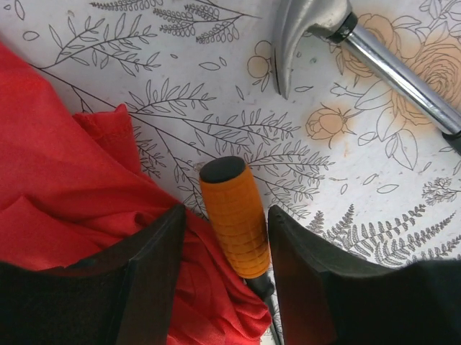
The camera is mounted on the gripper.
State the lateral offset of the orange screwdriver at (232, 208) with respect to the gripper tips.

0.004 m right

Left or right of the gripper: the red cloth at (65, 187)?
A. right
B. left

B. left

